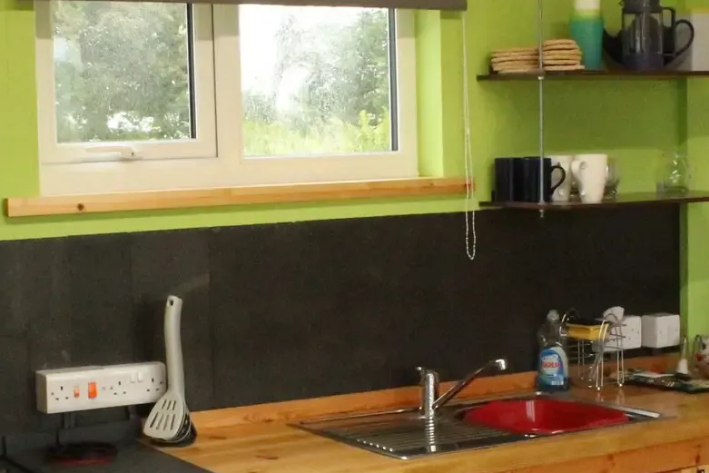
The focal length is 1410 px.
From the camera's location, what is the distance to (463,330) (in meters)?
3.85

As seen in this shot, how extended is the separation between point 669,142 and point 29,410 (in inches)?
84.5

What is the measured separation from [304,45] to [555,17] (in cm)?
79

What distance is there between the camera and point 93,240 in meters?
3.24

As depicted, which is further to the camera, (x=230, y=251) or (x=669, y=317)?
(x=669, y=317)

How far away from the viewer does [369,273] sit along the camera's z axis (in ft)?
12.0

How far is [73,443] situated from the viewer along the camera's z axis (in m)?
3.18

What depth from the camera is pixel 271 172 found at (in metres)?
3.60

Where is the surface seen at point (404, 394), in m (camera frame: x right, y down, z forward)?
(0.13, 0.42, 3.73)

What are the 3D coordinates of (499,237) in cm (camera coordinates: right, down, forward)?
(40, 0, 392)

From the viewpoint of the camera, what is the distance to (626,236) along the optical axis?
4.19 metres

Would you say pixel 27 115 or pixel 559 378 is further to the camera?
pixel 559 378

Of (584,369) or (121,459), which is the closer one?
(121,459)

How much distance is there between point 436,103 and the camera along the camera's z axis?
3806mm

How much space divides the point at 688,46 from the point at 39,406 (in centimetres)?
208

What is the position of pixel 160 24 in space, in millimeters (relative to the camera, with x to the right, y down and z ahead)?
(-477, -519, 3438)

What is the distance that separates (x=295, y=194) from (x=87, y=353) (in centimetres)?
67

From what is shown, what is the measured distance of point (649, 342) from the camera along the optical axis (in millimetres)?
4231

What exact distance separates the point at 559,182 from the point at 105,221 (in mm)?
1248

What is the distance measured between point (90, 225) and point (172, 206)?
0.68 feet

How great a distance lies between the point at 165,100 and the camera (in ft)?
11.3
